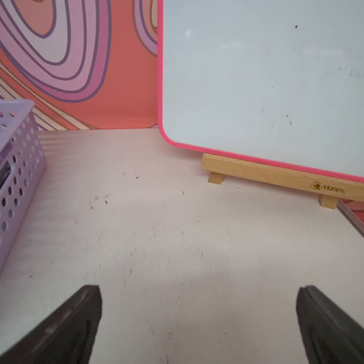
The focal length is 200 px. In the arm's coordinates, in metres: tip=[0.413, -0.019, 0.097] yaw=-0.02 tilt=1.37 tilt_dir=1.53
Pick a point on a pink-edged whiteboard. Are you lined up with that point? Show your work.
Pink-edged whiteboard: at (299, 79)
Going straight down, the gripper lands at: (195, 356)
Offset right in the picture: about 0.090 m
Offset up in the picture: about 0.177 m
Picture right, in the arm's axes = (cos(yaw), sin(yaw)) = (cos(-0.02), sin(-0.02)) = (1.000, -0.020)
Picture up, in the arm's axes = (-sin(yaw), cos(yaw)) = (0.020, 1.000)
Move = offset right * picture right + offset up * picture up = 0.090 * (1.000, -0.020) + 0.177 * (0.020, 1.000) = (0.094, 0.175) m
Target = tip + move = (0.413, -0.019) + (0.094, 0.175) = (0.507, 0.156) m
Distance to move = sqrt(0.094^2 + 0.175^2) = 0.199 m
Lined up (within 0.02 m)? 0.199 >= 0.02, so no
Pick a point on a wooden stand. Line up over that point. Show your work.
Wooden stand: at (284, 178)
Going straight down, the gripper lands at: (195, 356)
Offset right in the picture: about 0.102 m
Offset up in the picture: about 0.158 m
Picture right, in the arm's axes = (cos(yaw), sin(yaw)) = (cos(-0.02), sin(-0.02)) = (1.000, -0.020)
Picture up, in the arm's axes = (-sin(yaw), cos(yaw)) = (0.020, 1.000)
Move = offset right * picture right + offset up * picture up = 0.102 * (1.000, -0.020) + 0.158 * (0.020, 1.000) = (0.105, 0.156) m
Target = tip + move = (0.413, -0.019) + (0.105, 0.156) = (0.518, 0.137) m
Distance to move = sqrt(0.105^2 + 0.156^2) = 0.188 m
Lined up already (within 0.02 m)? 0.188 >= 0.02, so no
